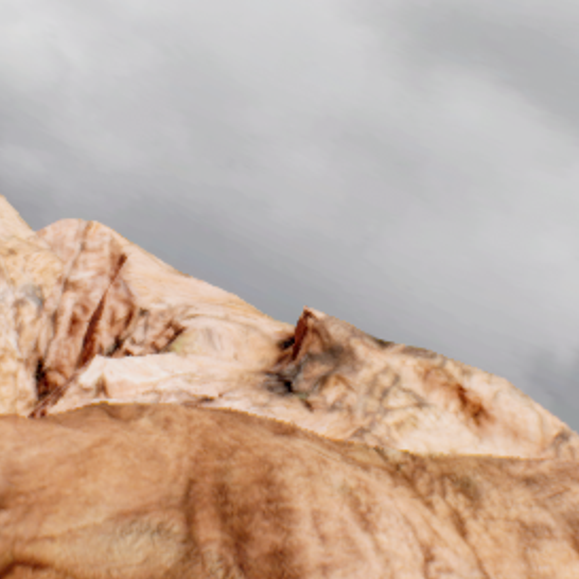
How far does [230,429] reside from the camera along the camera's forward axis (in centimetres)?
797

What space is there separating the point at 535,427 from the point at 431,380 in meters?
5.47

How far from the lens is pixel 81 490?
19.9 feet

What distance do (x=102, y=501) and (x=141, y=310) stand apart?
39.4 metres

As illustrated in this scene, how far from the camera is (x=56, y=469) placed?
6072 mm

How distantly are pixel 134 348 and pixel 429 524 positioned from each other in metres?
36.0

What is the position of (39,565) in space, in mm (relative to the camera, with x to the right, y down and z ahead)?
(-1771, 1865, 5237)

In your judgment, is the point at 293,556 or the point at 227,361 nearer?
the point at 293,556

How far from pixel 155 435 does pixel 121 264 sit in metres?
43.5

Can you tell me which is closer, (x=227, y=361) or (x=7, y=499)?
(x=7, y=499)

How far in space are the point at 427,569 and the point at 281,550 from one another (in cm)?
154

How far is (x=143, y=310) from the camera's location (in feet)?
146

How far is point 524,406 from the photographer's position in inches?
1483

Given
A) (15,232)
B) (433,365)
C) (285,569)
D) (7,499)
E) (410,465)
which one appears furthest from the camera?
(15,232)

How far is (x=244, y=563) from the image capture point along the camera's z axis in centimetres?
601

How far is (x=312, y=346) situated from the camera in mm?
39665

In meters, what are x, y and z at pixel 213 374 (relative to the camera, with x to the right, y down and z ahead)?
(-4.29, 4.32, 39.28)

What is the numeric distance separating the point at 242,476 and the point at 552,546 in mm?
3806

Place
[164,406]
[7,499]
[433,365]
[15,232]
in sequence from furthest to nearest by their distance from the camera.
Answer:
1. [15,232]
2. [433,365]
3. [164,406]
4. [7,499]

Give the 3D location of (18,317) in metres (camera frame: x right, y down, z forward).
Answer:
(-18.45, 1.53, 46.86)

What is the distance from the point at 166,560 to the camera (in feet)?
19.3

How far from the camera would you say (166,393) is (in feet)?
118
